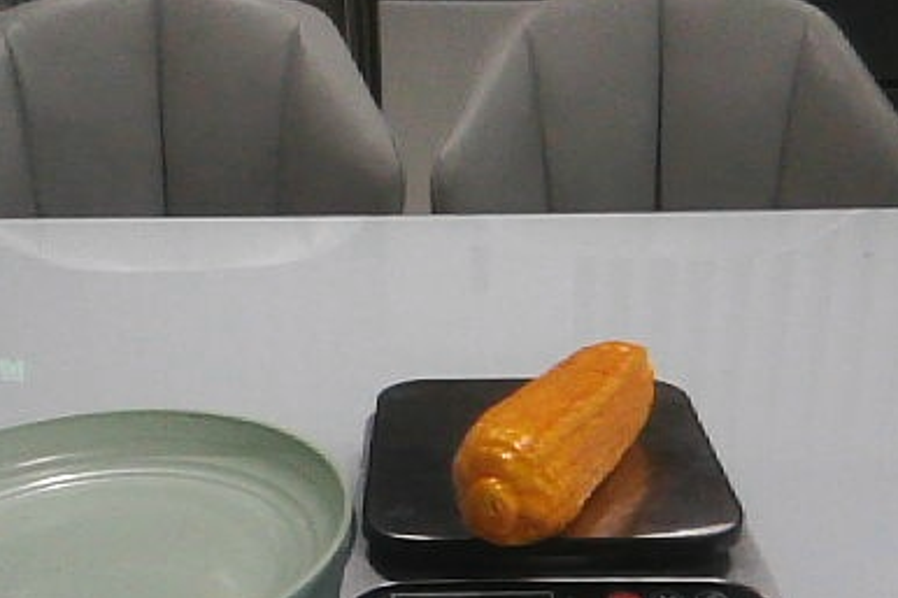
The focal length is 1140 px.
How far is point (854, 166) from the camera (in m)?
1.12
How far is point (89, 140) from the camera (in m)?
1.18
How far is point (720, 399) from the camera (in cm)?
60.7
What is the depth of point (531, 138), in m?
1.19
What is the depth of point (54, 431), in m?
0.50
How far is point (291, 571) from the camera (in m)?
0.43
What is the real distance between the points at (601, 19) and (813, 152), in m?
0.27
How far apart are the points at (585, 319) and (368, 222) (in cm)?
45.4
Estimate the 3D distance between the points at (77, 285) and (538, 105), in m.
0.58
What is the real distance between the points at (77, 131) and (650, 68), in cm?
60.6
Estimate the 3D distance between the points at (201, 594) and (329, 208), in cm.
77.8
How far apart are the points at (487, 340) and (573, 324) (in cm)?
6.1
